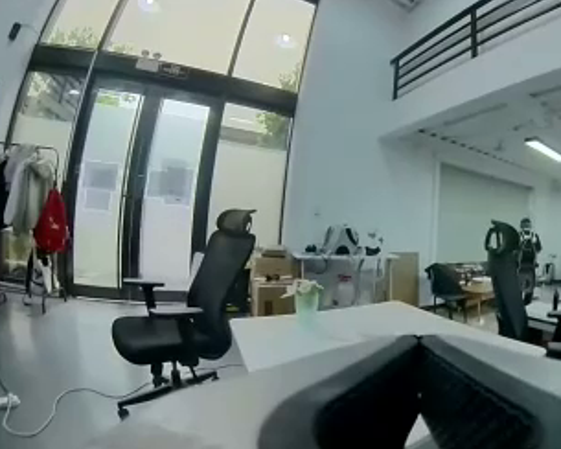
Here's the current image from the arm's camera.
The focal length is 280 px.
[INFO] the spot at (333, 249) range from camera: 2.9m
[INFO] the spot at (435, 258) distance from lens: 3.6m
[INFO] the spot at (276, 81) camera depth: 3.4m
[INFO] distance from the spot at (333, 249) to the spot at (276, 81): 2.2m
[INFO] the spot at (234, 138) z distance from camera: 3.4m
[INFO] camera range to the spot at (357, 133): 3.3m
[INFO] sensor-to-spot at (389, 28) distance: 3.2m
